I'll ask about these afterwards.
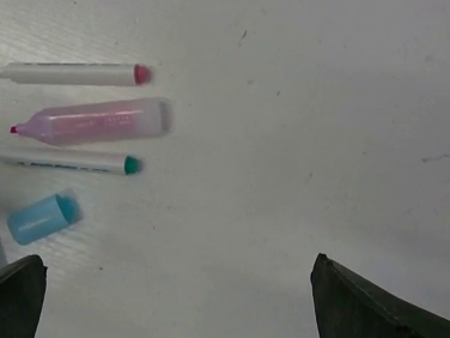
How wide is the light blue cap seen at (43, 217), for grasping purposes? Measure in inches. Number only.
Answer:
1.0
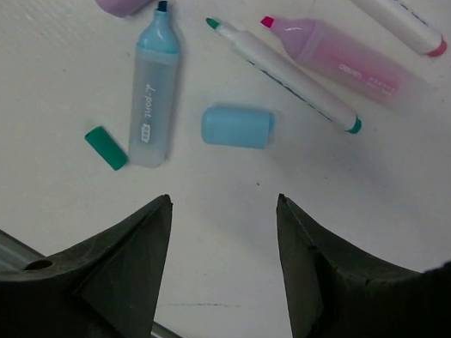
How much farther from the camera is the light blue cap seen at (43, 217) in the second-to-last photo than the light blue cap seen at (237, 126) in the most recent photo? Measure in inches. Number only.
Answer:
4.6
